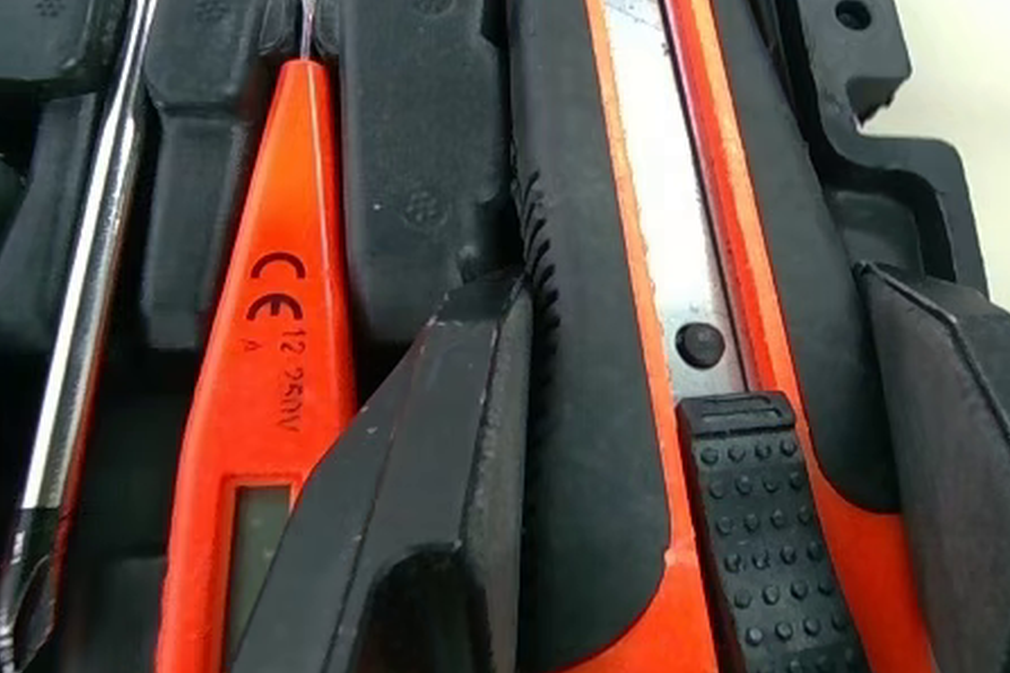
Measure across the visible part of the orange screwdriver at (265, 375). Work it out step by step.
True size ≈ 1.6 cm
Endpoints: (205, 361), (354, 397)
Size in the image = sqrt((354 - 205)^2 + (397 - 361)^2) = 153 px
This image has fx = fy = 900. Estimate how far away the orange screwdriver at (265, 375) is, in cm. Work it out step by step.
Depth = focal length * true size / size in the image = 900 * 1.6 / 153 = 9.4 cm
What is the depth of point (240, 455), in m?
0.088
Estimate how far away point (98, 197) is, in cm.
9.9
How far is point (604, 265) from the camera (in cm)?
9.4
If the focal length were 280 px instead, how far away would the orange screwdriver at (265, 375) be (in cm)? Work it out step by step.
Depth = focal length * true size / size in the image = 280 * 1.6 / 153 = 2.9 cm
